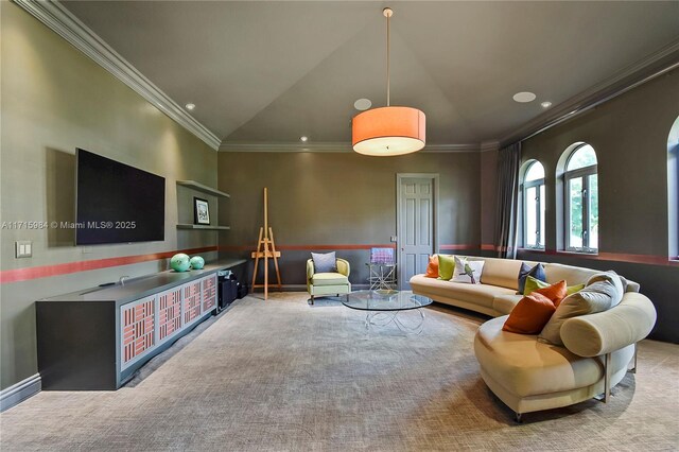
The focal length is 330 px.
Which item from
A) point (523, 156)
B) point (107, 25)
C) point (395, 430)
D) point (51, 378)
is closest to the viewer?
point (395, 430)

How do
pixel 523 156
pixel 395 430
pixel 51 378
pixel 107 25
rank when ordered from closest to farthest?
pixel 395 430
pixel 51 378
pixel 107 25
pixel 523 156

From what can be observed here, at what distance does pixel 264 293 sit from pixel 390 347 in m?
3.59

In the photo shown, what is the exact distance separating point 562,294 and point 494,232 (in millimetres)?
4047

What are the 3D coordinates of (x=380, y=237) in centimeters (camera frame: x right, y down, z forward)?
(86, 24, 691)

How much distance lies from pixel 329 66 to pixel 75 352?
4.47 m

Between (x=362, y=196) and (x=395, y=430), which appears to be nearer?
(x=395, y=430)

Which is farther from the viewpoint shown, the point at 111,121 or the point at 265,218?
the point at 265,218

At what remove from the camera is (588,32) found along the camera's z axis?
3586 mm

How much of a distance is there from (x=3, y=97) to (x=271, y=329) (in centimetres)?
332

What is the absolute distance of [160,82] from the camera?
4.12m

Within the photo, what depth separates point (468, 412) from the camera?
7.55 ft

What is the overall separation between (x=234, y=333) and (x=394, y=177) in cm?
444

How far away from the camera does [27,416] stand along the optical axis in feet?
7.36

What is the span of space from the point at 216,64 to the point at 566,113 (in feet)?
16.4

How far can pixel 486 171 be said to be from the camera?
22.6 feet

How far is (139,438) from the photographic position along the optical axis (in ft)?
6.61

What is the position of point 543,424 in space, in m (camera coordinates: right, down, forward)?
(1.34, 1.31, 2.15)

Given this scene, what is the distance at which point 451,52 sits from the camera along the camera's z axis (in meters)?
4.36

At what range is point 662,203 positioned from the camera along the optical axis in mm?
3623

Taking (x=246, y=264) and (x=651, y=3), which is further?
(x=246, y=264)

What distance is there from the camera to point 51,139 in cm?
272

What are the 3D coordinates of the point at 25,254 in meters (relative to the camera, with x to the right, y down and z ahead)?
(-2.39, 0.21, 2.50)
